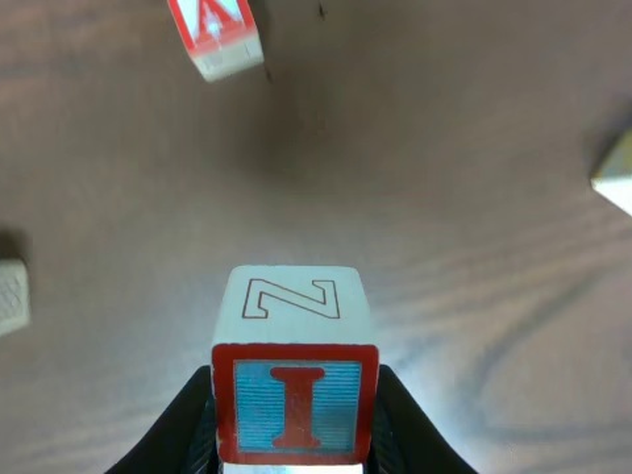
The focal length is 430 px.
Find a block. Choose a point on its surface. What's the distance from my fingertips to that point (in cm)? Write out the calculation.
Where the fingertips would meet: at (284, 389), depth ≈ 9.5 cm
Block: at (295, 353), depth ≈ 7.6 cm
Ahead = object depth − fingertip depth = 7.6 − 9.5 = -1.9 cm
Right of the fingertips ≈ 0.2 cm
Down from the fingertips ≈ -1.3 cm
Total distance = √(ahead² + right² + down²) = √((-1.9)² + 0.2² + (-1.3)²) = 2.3 cm
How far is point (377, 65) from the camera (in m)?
0.198
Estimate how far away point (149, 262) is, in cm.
20.4
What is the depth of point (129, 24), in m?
0.199
